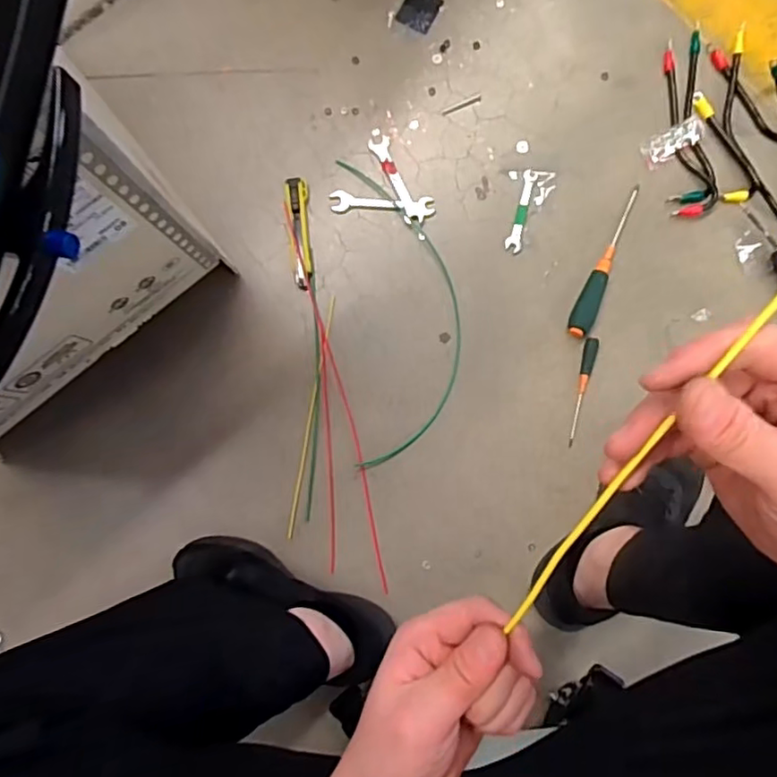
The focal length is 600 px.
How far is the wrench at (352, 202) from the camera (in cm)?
86.2
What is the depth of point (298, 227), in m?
0.848
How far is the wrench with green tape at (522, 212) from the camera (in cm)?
84.8
